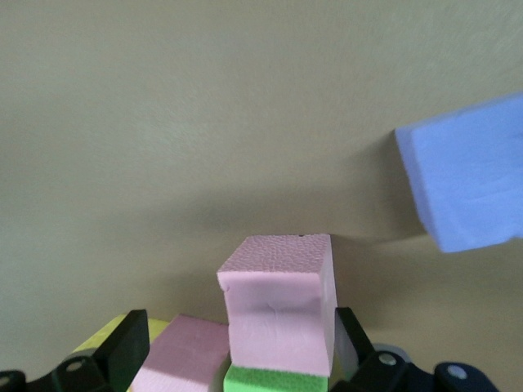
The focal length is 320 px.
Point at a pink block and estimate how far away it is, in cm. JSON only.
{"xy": [276, 279], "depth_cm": 16.3}
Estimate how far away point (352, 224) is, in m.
0.209
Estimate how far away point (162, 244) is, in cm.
25.6
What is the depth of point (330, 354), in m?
0.171
